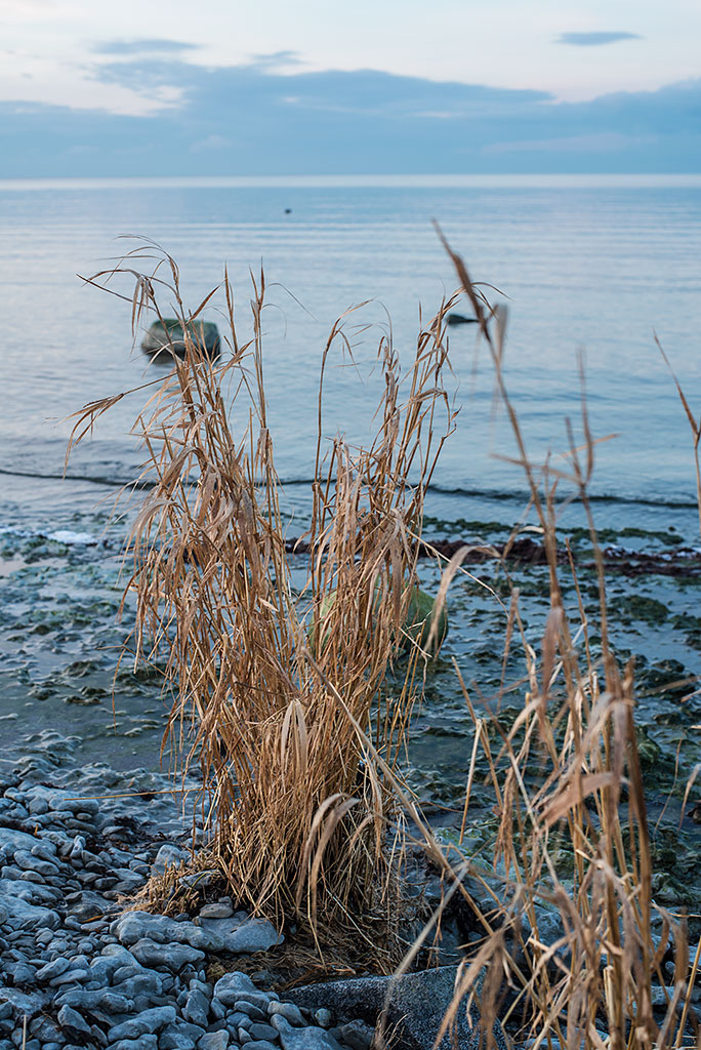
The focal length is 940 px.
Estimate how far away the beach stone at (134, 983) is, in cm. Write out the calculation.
Edges: (112, 986), (161, 981)
Physical size ≈ 12.6 cm
Size in the image = √((161 − 112)² + (986 − 981)²) = 49 px
Depth = focal length × physical size ÷ size in the image = 940 × 12.6 ÷ 49 = 241.7 cm
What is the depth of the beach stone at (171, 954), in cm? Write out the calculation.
Edges: (130, 948), (202, 961)
Physical size ≈ 19.4 cm
Size in the image = √((202 − 130)² + (961 − 948)²) = 73 px
Depth = focal length × physical size ÷ size in the image = 940 × 19.4 ÷ 73 = 249.8 cm
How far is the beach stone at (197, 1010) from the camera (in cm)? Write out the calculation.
Edges: (197, 989), (197, 1025)
Physical size ≈ 9.0 cm
Size in the image = 1025 − 989 = 36 px
Depth = focal length × physical size ÷ size in the image = 940 × 9.0 ÷ 36 = 235.0 cm
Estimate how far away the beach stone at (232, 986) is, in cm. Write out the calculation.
Edges: (213, 997), (250, 977)
Physical size ≈ 10.6 cm
Size in the image = √((250 − 213)² + (997 − 977)²) = 42 px
Depth = focal length × physical size ÷ size in the image = 940 × 10.6 ÷ 42 = 237.2 cm
